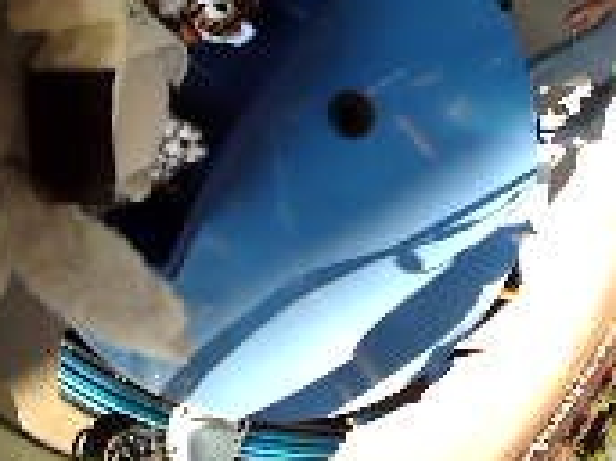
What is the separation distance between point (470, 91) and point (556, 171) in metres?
2.253

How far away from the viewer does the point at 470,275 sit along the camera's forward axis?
1.667ft

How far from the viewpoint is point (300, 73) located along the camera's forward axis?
35.0 centimetres

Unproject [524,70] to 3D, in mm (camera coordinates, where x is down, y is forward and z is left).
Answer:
(-385, 449, -525)

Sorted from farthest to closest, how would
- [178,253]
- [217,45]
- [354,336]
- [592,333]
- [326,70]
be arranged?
1. [592,333]
2. [354,336]
3. [326,70]
4. [217,45]
5. [178,253]

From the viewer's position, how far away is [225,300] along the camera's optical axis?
1.284 feet

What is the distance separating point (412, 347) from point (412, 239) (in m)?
0.222

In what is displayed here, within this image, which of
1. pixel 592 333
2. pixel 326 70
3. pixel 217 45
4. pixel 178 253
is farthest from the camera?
pixel 592 333

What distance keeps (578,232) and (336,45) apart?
10.570 feet

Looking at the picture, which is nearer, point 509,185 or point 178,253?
point 178,253

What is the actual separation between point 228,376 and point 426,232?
0.406 meters

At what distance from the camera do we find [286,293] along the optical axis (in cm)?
41.1

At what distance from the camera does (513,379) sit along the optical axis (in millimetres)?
2014

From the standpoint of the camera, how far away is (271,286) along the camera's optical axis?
40.3 cm

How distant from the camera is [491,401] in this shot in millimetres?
1969

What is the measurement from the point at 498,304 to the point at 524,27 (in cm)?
203.3

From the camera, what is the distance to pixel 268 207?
0.380 metres

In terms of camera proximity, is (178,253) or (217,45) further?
(217,45)

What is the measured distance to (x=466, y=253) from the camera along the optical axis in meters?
0.493

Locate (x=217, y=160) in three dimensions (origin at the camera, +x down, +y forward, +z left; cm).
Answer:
(-6.5, 26.2, 9.0)

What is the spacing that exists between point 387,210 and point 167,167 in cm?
31.7

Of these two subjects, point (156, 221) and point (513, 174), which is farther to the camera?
point (513, 174)

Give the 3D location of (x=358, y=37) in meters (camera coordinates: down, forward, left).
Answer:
(-0.301, 0.355, -0.066)
